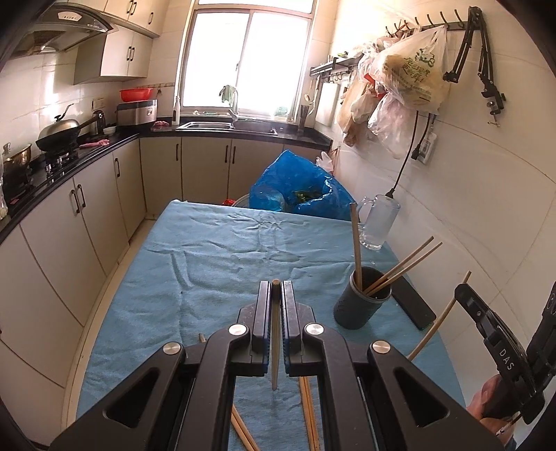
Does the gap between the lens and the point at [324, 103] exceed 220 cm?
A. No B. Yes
A
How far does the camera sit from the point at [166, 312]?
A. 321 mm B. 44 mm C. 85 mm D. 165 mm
A
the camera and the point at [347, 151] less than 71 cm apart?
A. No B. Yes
A
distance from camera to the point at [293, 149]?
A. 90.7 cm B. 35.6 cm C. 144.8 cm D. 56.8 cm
C
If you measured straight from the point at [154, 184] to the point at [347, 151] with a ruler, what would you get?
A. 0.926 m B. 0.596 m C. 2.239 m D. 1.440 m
D
